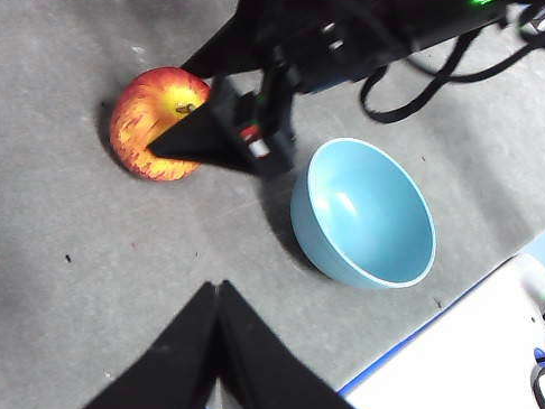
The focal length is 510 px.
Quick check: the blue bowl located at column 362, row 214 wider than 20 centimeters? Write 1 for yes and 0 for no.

0

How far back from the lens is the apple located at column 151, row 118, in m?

0.322 meters

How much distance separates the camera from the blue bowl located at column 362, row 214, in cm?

44.0 centimeters

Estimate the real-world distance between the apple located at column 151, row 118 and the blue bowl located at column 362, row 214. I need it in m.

0.217 meters

